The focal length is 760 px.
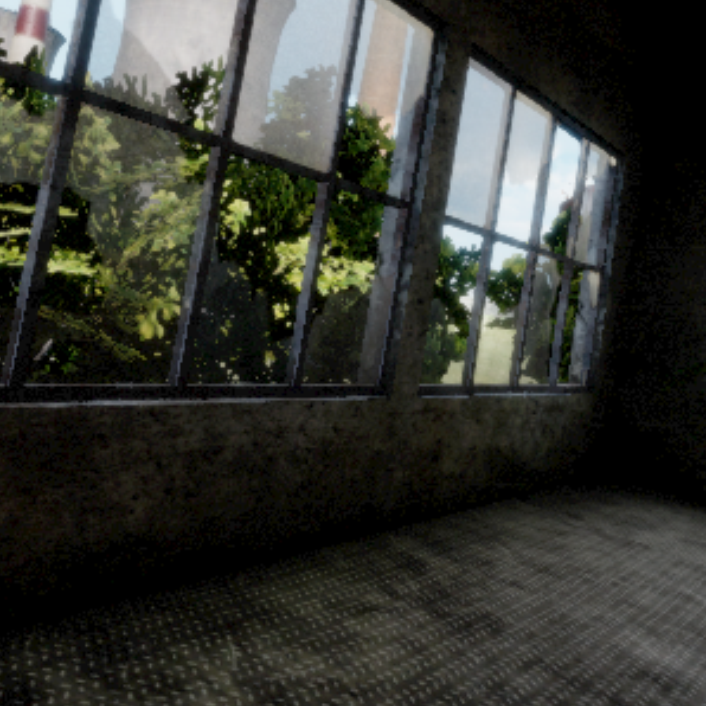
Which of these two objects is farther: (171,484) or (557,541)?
(557,541)

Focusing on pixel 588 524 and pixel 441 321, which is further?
pixel 441 321

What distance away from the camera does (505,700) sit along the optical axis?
370 cm

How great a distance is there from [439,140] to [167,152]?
645 centimetres

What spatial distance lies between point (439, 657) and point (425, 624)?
33 centimetres

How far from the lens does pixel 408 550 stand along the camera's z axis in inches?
210

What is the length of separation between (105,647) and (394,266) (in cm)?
296

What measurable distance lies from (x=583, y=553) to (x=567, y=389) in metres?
2.45

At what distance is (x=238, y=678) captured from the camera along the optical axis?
11.0 ft

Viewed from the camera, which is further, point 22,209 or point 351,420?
point 22,209

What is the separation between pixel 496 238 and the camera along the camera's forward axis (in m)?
6.40

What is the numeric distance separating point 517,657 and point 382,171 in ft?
53.4

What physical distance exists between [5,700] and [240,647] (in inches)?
40.8

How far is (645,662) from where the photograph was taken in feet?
14.5

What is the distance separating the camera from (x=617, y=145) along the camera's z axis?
821cm

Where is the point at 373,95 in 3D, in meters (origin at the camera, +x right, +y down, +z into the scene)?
(1.98, -25.08, 70.94)

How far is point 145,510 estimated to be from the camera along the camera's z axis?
3.74 metres

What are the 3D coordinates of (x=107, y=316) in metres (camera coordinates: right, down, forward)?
(-3.24, -0.51, 9.82)

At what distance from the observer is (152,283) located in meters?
9.25

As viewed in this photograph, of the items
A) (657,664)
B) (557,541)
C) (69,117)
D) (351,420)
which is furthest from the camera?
(557,541)

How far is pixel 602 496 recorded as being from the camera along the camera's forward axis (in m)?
8.20

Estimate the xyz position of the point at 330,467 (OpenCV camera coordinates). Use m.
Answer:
(-0.16, 0.67, 4.93)

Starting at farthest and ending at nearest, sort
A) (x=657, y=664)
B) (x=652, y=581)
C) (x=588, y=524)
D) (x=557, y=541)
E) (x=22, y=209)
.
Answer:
(x=22, y=209) > (x=588, y=524) > (x=557, y=541) > (x=652, y=581) > (x=657, y=664)
